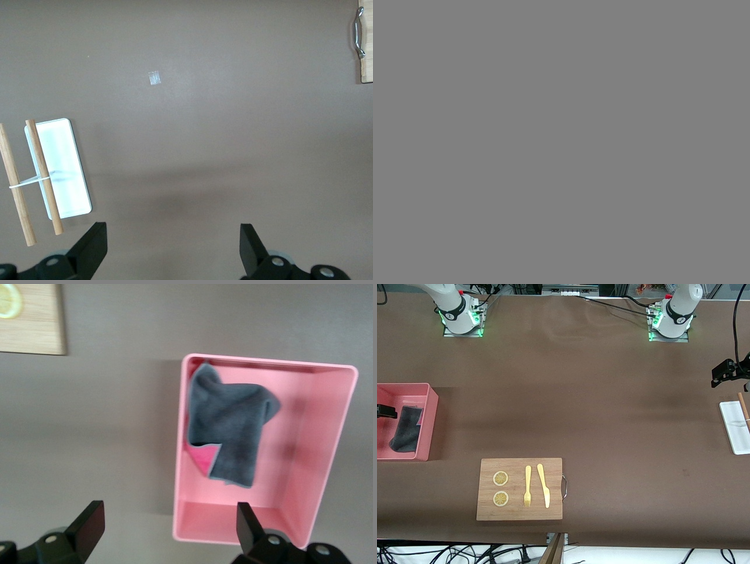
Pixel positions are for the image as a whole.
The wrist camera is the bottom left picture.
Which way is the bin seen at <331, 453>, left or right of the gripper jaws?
Right
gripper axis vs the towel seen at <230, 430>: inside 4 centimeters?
No
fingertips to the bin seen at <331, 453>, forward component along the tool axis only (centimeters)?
About 18.2 centimeters
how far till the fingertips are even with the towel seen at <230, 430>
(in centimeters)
About 26.2 centimeters
